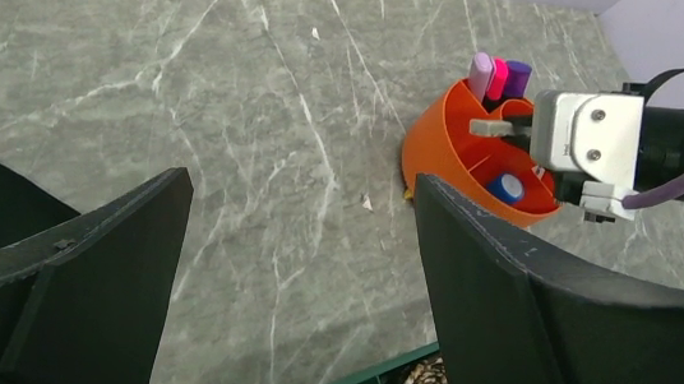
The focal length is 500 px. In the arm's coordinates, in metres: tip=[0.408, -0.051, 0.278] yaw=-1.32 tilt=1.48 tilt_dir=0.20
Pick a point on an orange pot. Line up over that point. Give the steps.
Orange pot: pixel (440, 148)
Going straight down, the gripper lands at: (153, 333)
Error right in the image ≈ 0.205 m
Error up in the image ≈ 0.158 m
Image right, in the arm's axes = (cos(yaw), sin(yaw)) = (cos(-1.32), sin(-1.32)) = (0.248, -0.969)
Image up, in the arm's axes = (-sin(yaw), cos(yaw)) = (0.969, 0.248)
Move = error right × image right + error up × image up = 0.205 × (0.248, -0.969) + 0.158 × (0.969, 0.248) = (0.204, -0.159) m
Goal = tip + move = (0.408, -0.051) + (0.204, -0.159) = (0.612, -0.210) m
Length of the move = √(0.204² + (-0.159)²) = 0.259 m
Lined up before moving (within 0.02 m)? 0.259 ≥ 0.02, so no
